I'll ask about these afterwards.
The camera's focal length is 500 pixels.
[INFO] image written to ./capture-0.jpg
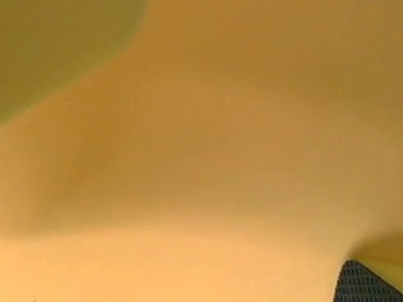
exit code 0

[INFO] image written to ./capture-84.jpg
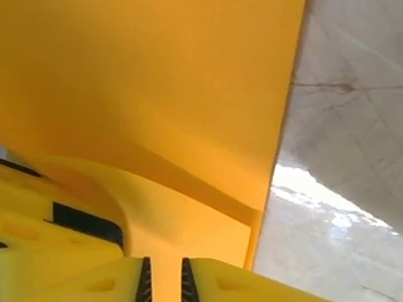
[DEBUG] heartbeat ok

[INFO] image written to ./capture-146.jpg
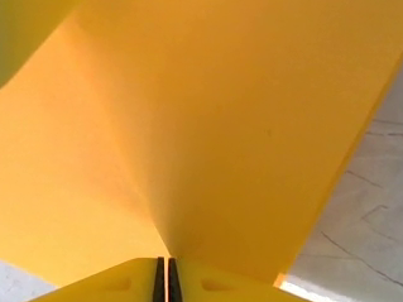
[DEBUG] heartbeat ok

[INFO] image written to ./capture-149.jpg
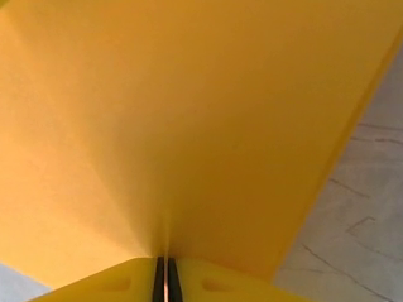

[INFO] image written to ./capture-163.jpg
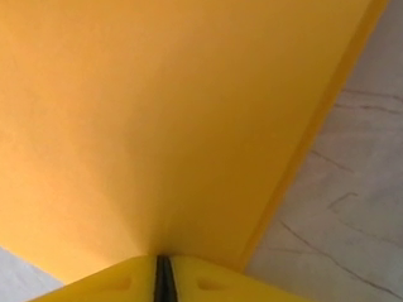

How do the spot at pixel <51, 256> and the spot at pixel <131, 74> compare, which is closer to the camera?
The spot at pixel <131, 74>

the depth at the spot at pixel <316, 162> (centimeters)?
7.1 cm

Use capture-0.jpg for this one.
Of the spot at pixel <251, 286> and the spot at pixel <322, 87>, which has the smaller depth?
The spot at pixel <322, 87>

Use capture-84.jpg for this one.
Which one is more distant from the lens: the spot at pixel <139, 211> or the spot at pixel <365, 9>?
The spot at pixel <139, 211>

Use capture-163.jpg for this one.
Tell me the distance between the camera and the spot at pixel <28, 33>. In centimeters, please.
7.7 cm

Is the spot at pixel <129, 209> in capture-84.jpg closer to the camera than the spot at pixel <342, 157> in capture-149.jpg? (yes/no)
No

